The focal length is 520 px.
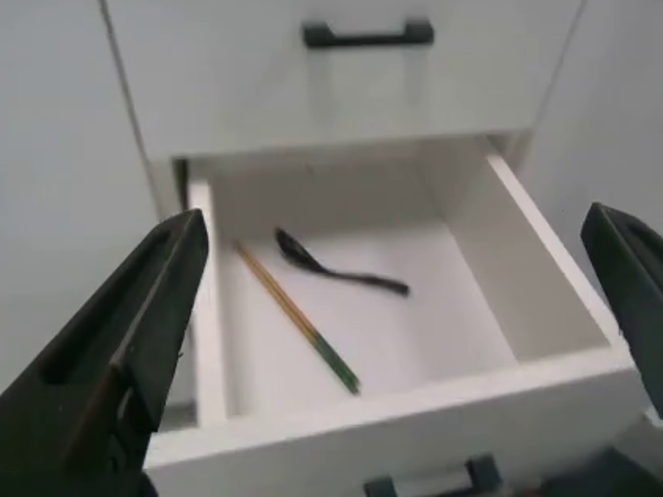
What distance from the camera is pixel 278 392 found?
0.459 meters

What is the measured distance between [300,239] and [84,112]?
0.813 ft

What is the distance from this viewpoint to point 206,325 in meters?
0.402

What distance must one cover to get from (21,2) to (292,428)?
32.8cm

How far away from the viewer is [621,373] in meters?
0.362

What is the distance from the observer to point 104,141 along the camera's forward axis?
0.434 m

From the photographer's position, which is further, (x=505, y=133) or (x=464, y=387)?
(x=505, y=133)

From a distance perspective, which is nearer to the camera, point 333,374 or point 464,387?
point 464,387

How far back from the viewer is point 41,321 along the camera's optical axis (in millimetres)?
581

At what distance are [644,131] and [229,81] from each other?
0.487 metres

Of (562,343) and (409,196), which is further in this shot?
(409,196)

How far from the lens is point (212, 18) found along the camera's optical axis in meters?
0.381

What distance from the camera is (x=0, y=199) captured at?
1.478 ft

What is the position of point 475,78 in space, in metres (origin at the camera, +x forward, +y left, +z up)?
(0.480, -0.136, 0.162)

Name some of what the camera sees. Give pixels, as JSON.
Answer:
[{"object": "drawer", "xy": [393, 420]}]

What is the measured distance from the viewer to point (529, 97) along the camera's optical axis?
512 millimetres

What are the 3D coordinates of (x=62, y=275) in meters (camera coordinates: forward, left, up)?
(0.538, 0.278, -0.028)

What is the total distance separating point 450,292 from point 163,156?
0.318m
